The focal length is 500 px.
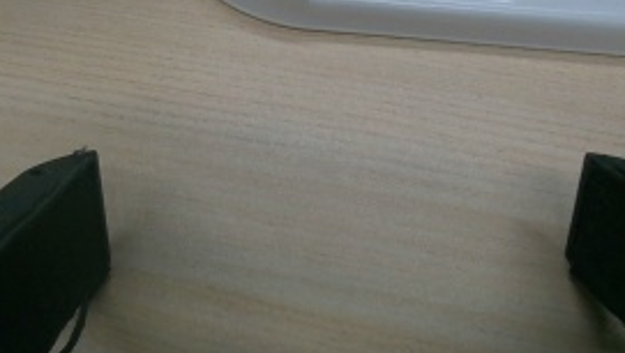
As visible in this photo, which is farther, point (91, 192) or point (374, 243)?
point (374, 243)

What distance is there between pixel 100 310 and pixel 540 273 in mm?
83

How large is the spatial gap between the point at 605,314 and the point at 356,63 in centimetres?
7.1

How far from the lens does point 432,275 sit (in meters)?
0.098

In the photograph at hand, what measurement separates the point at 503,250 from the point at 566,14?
5.7 centimetres

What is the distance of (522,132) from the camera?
0.367 feet

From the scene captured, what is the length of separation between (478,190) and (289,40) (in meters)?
0.055

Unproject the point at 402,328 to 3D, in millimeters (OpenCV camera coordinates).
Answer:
(16, 28, 94)

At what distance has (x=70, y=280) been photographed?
66mm

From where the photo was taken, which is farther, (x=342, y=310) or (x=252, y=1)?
(x=252, y=1)

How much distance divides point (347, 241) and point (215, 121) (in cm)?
3.9

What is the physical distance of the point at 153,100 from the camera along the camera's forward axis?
0.112 metres

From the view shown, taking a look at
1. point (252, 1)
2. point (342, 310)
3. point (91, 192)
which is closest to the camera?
point (91, 192)

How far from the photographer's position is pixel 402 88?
115mm

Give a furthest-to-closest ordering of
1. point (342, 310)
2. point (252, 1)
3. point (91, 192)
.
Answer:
point (252, 1), point (342, 310), point (91, 192)

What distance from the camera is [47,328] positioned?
2.43 inches

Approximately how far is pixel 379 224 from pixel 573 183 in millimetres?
42

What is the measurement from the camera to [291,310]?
0.095 meters

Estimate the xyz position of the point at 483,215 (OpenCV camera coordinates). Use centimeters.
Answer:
(3.4, 0.8, 10.4)

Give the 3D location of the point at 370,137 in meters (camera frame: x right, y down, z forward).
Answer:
(0.012, -0.009, 0.110)

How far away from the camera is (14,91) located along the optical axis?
11.1cm

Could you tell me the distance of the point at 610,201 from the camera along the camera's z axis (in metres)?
0.078

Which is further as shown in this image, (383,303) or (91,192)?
(383,303)
